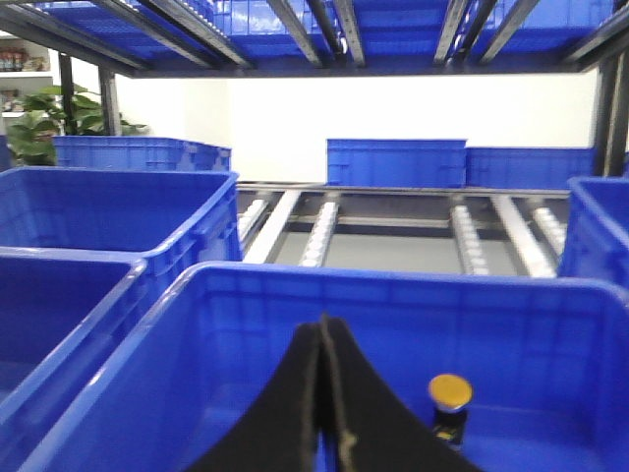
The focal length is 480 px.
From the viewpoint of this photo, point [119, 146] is 1.66m away.
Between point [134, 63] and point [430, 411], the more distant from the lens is point [134, 63].
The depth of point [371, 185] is 1.51m.
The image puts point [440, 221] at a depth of 1.15m.
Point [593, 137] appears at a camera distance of 1.78m.
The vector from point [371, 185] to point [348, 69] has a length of 0.80m.
